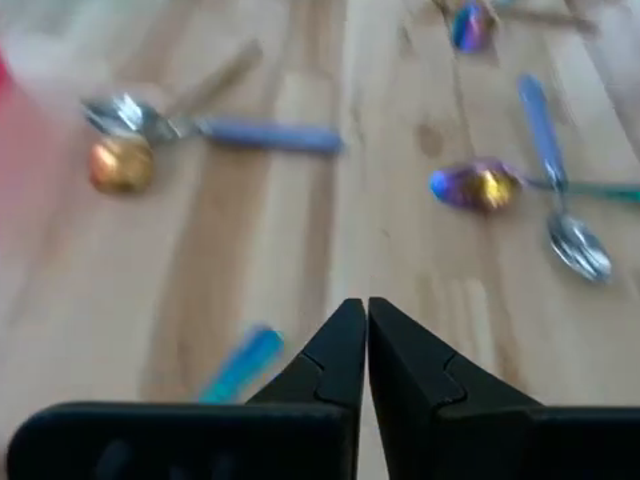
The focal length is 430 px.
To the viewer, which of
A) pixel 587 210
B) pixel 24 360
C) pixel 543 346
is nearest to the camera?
pixel 24 360

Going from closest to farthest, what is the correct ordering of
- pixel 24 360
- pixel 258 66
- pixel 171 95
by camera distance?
1. pixel 24 360
2. pixel 171 95
3. pixel 258 66

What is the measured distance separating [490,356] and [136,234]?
20.2 centimetres

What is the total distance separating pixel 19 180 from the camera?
25.9 centimetres

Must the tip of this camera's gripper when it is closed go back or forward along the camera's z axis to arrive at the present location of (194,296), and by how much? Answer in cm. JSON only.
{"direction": "forward", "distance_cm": 11.7}

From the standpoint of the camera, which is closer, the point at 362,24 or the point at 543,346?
the point at 543,346

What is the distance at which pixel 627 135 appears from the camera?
0.323m

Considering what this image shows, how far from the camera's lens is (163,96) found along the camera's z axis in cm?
30.9

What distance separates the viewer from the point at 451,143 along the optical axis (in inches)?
11.96

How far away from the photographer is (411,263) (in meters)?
0.247

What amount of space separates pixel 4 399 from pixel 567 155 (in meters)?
0.363

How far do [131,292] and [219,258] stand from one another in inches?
1.89

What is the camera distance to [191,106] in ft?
1.004

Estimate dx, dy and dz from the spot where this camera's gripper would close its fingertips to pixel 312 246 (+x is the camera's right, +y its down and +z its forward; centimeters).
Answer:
(-1.7, -1.7, 13.9)

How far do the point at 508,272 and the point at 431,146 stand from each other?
0.105 meters

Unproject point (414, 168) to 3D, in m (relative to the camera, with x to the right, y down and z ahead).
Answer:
(0.063, -0.048, 0.288)

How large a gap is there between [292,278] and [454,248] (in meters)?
0.097

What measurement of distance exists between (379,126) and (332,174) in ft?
0.196

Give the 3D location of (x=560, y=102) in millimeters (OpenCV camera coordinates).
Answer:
(193, -110, 340)

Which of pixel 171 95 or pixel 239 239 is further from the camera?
pixel 171 95

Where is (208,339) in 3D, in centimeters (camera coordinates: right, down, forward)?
(-5.5, 4.9, 21.4)

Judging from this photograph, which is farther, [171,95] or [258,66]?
[258,66]

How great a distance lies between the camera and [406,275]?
0.794 ft

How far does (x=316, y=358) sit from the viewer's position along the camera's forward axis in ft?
0.235

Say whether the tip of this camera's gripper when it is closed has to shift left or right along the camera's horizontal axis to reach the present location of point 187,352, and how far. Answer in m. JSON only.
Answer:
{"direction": "left", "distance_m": 0.077}

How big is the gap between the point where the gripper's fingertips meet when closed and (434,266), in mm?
147

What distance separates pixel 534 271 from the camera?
0.249 metres
